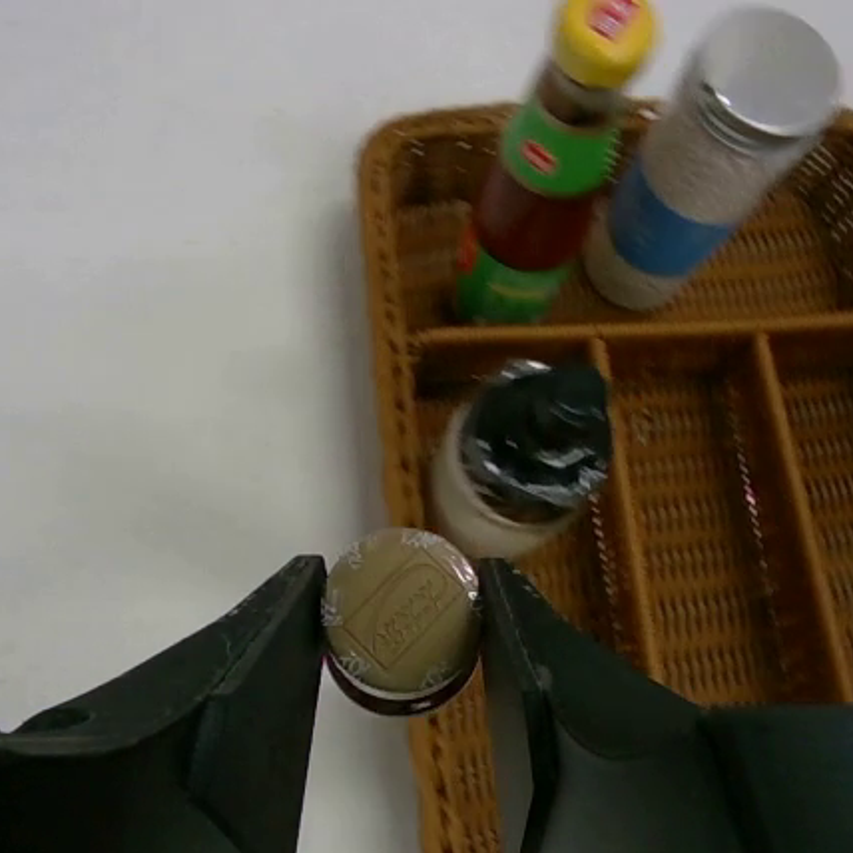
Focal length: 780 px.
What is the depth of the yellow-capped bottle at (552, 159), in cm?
29.5
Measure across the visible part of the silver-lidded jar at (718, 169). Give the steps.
Real span ≈ 5.5 cm
Opposite edges: (652, 125), (762, 198)
Span in the image = √((762 - 652)² + (198 - 125)²) = 132 px
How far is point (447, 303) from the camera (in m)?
0.416
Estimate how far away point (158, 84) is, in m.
0.443
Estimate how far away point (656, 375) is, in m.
0.416
